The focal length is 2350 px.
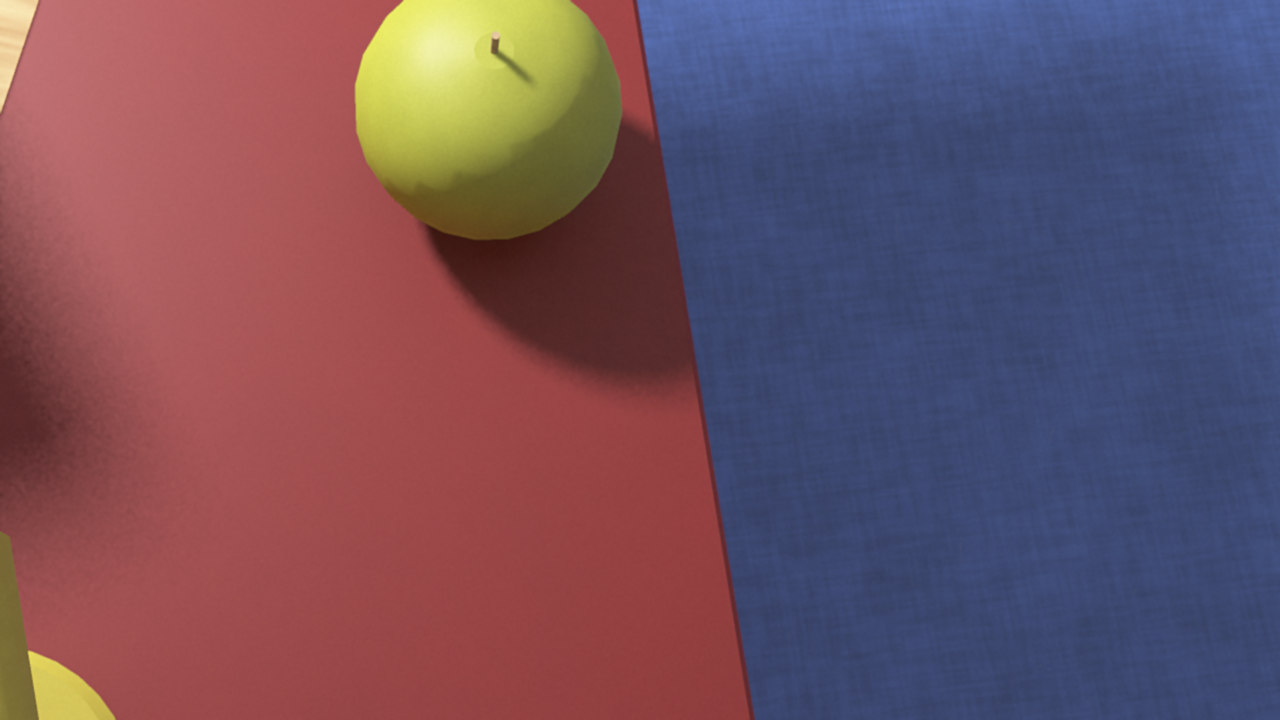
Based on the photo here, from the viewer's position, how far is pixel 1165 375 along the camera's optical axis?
63.13 inches

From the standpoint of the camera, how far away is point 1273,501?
5.188 ft

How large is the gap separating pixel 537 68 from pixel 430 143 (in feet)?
0.128

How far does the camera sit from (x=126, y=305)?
74.5 cm

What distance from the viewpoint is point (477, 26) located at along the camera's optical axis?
706 millimetres

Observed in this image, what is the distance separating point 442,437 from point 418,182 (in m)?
0.084

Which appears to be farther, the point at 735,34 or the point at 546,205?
the point at 735,34

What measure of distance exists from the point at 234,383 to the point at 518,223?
0.104 meters

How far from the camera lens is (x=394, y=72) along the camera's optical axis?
2.323 feet

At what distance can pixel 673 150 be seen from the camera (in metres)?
1.621

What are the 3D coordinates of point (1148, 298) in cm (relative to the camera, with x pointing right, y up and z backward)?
(35.1, 4.2, -162.1)

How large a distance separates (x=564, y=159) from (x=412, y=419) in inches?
3.88

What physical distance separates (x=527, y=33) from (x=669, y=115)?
36.47 inches

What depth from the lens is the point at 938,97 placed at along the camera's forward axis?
5.432 ft

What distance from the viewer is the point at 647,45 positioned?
64.77 inches

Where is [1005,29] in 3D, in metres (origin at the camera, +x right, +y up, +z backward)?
(0.261, 0.236, -1.679)

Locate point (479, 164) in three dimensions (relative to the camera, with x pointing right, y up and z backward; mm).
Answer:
(-48, 59, -703)

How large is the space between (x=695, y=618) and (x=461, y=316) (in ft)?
0.403

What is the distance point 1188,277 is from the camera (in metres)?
1.630
